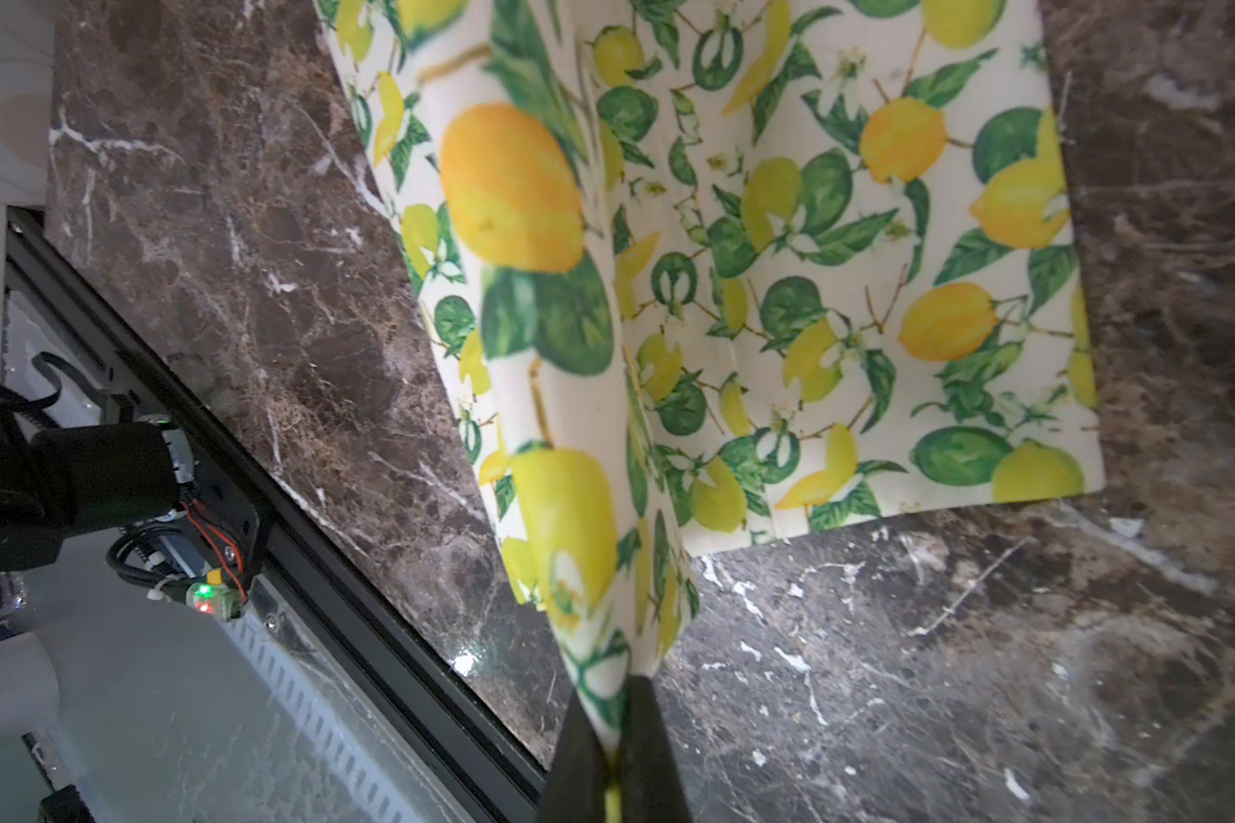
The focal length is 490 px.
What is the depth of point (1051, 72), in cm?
13.7
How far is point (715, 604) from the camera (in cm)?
19.5
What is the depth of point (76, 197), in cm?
37.9
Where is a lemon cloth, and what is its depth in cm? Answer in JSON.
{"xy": [728, 214], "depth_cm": 17.1}
